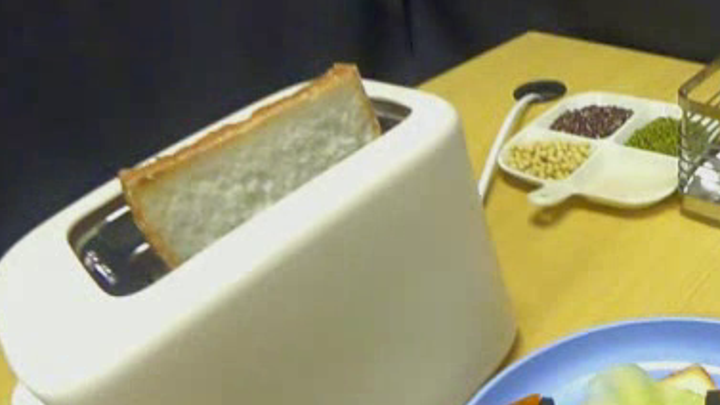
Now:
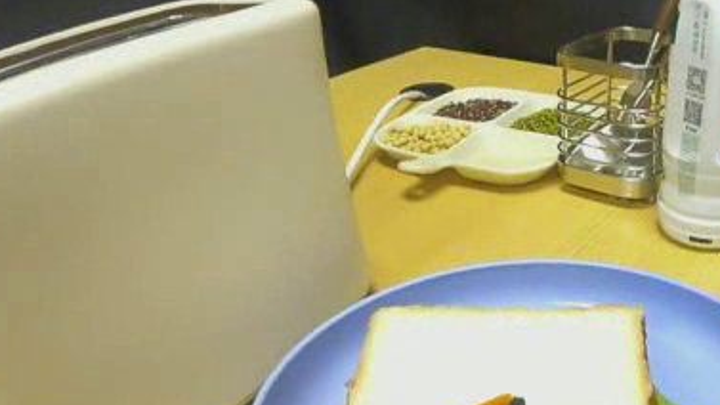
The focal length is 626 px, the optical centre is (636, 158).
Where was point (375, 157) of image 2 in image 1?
[501, 180]
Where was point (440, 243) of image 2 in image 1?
[570, 274]
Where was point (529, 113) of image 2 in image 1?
[646, 125]
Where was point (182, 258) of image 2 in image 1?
[359, 366]
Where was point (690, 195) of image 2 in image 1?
out of view
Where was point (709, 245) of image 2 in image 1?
out of view
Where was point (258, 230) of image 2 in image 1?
[420, 324]
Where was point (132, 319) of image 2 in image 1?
out of view
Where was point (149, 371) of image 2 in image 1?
out of view
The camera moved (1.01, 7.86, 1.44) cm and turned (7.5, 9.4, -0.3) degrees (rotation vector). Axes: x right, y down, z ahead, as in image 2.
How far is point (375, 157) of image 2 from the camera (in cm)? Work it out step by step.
Same point in image 1: (501, 180)
Lens distortion: too large to triangulate
Estimated depth: about 44.6 cm
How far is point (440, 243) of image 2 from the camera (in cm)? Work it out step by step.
Same point in image 1: (570, 274)
Lens distortion: too large to triangulate
Estimated depth: about 34.7 cm
